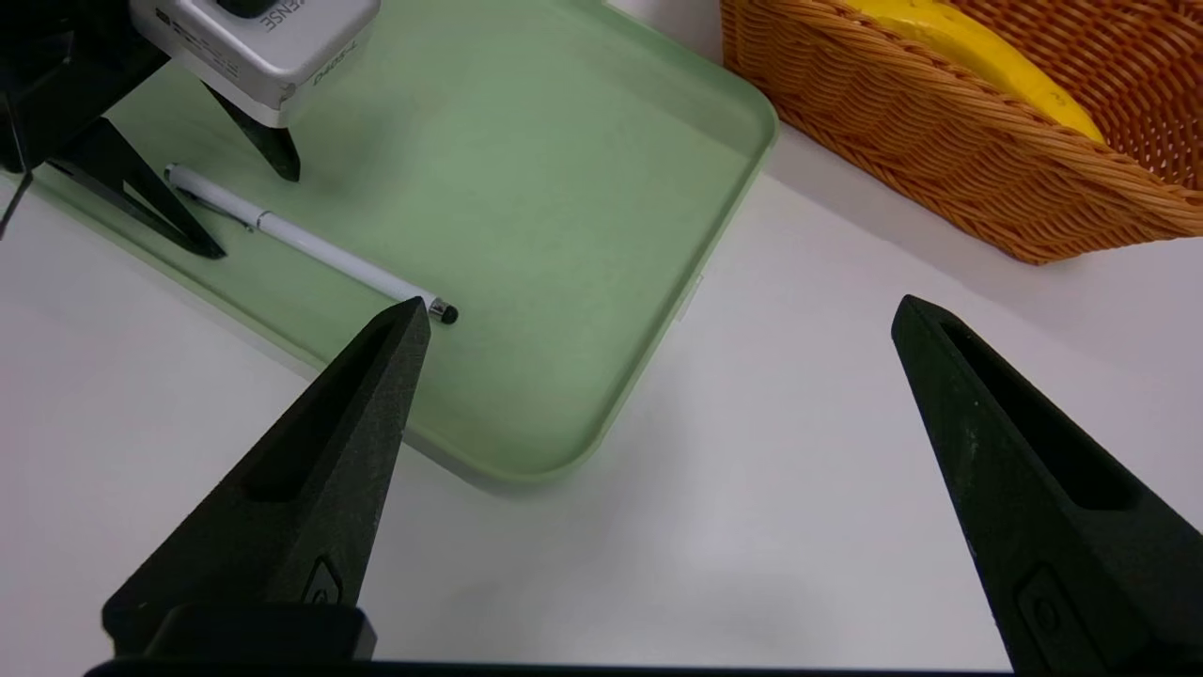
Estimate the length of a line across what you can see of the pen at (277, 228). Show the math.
Actual size ≈ 13.8 cm
Opposite edges: (168, 171), (454, 320)
Apparent size = √((454 − 168)² + (320 − 171)²) = 322 px
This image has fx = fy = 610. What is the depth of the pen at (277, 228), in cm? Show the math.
Distance = focal length × actual size / apparent size = 610 × 13.8 / 322 = 26.1 cm
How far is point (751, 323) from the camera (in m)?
0.290
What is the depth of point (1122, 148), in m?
0.363
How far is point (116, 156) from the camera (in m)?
0.216
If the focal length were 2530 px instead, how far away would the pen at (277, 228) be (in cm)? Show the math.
Distance = focal length × actual size / apparent size = 2530 × 13.8 / 322 = 108.4 cm
